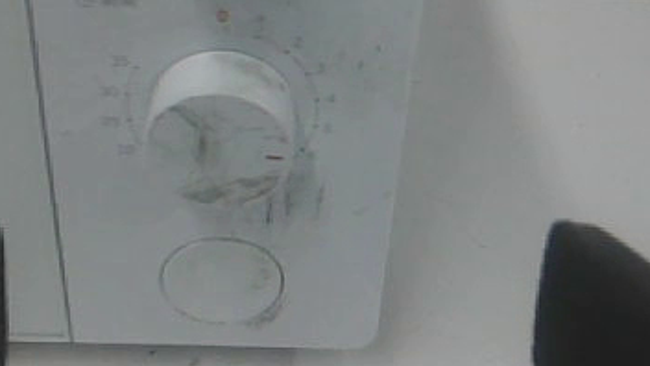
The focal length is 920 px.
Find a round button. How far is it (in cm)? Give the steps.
Location: (215, 280)
Opposite edges: (161, 280), (283, 280)
Size in the image = 283 − 161 = 122 px
Real size ≈ 3.5 cm
Distance from the camera = focal length × real size / size in the image = 920 × 3.5 / 122 = 26.4 cm
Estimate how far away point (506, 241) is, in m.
0.349
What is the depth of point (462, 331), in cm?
31.3
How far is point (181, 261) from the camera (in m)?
0.264
